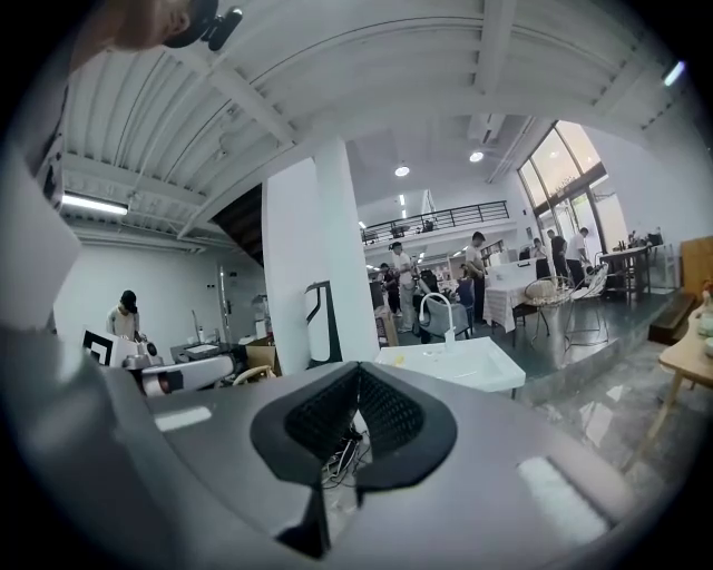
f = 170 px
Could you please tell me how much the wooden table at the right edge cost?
The photo can't show its price.
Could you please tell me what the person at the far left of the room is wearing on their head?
A dark cap.
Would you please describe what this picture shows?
A wide, fisheye view from a gripper with dark textured fingers shows a bright white room with a high ceiling, a white sink, tables, chairs and several people in the background.
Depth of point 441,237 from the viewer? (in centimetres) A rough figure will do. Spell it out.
Six hundred thirty-four centimetres
